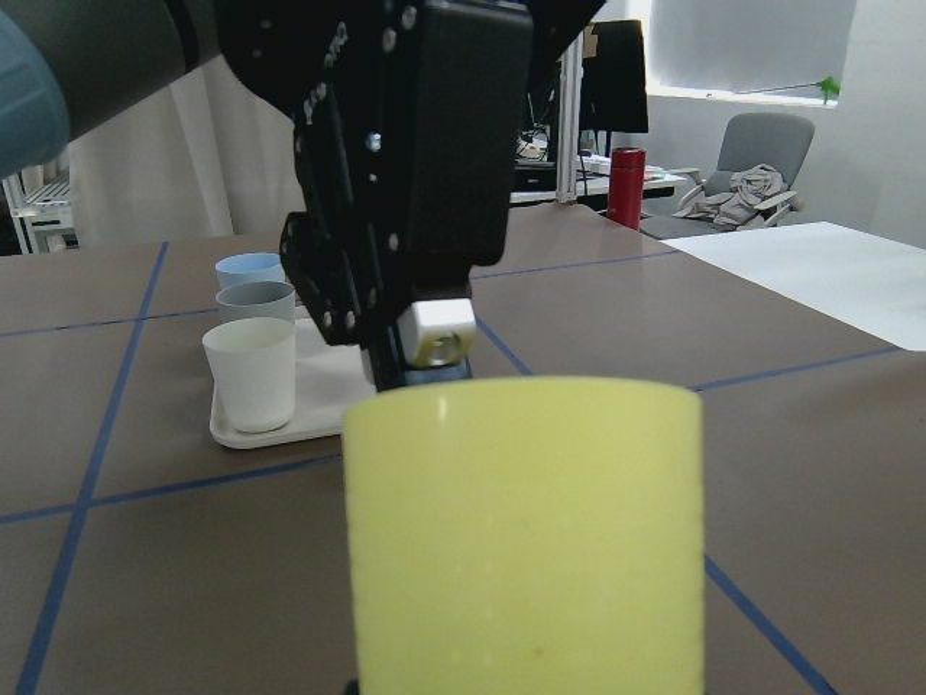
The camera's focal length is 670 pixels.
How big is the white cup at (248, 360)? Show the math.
Real size ≈ 10.1 cm
Edge pixels: (248, 319), (248, 432)
Apparent size = 432 - 319 = 113 px
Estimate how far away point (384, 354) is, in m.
0.191
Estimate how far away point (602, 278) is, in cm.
95.4
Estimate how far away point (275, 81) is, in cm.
22.0
